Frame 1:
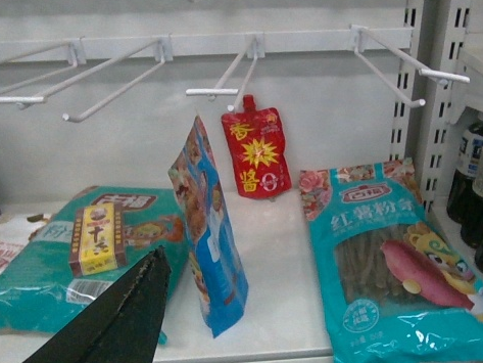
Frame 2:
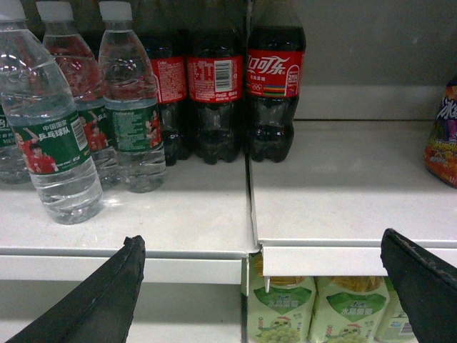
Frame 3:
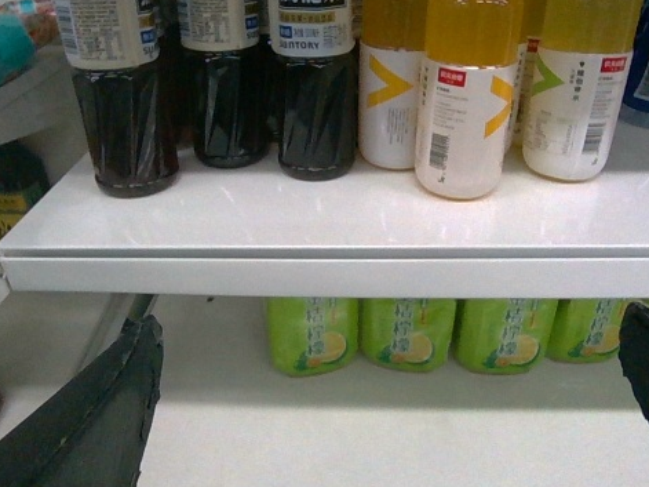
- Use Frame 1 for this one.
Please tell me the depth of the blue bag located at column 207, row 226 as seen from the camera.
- Maybe 40.5 cm.
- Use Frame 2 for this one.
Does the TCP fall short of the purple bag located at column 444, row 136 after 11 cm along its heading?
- yes
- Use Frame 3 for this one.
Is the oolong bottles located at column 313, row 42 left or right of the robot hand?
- left
